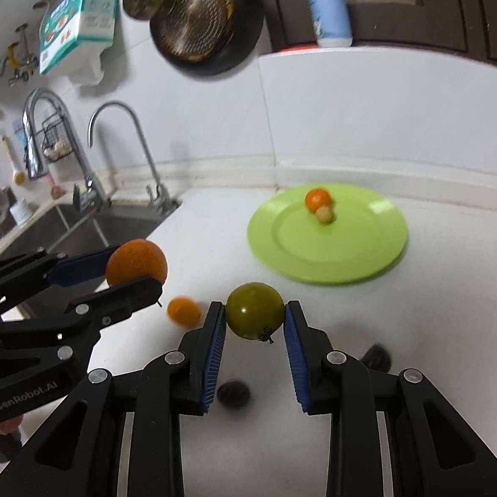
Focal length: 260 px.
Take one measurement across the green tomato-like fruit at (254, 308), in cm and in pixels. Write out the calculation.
Real span ≈ 2.6 cm
Edge pixels: (251, 340), (258, 282)
Span in pixels = √((258 - 251)² + (340 - 282)²) = 58 px
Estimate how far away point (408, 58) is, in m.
0.261
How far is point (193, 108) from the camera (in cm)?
46.0
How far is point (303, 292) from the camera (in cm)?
28.0
